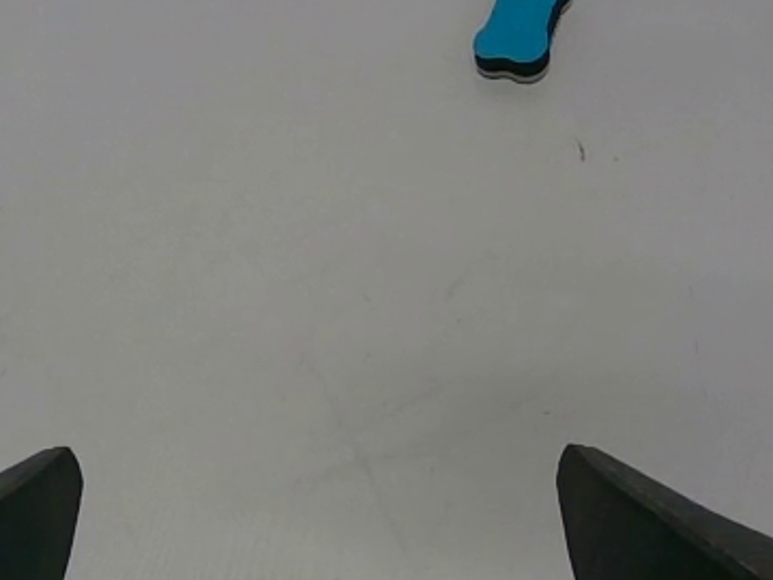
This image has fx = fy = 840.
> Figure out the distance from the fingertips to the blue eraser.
14.5 inches.
